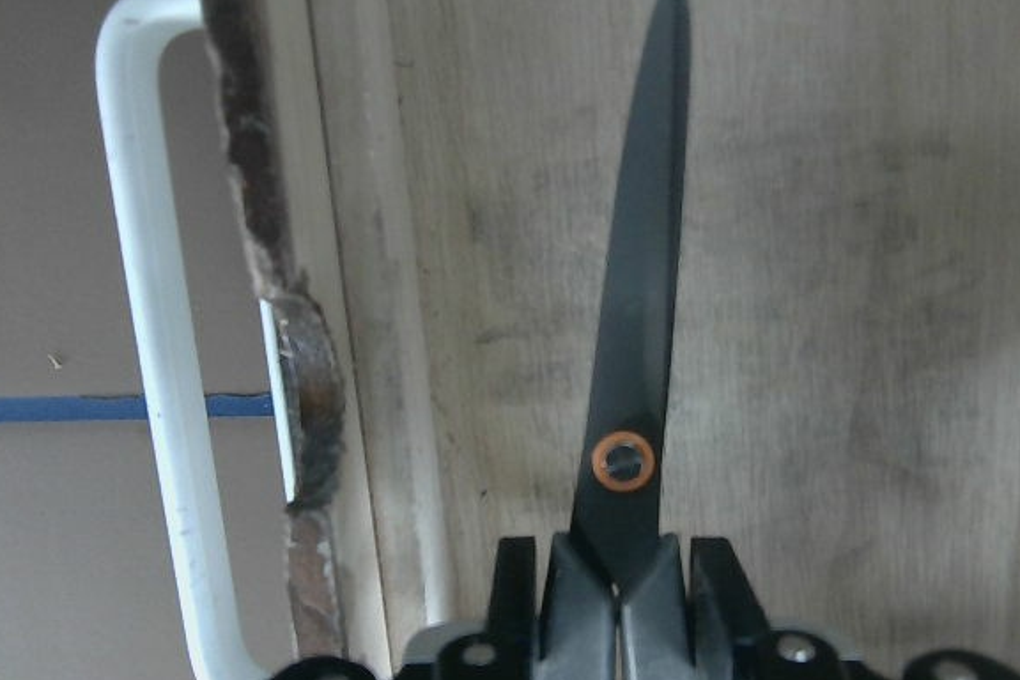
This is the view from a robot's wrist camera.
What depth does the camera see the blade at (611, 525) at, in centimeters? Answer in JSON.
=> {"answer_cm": 14.1}
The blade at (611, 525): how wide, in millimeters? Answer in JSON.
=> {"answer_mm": 12}
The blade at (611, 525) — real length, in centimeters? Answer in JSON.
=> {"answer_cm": 9.6}
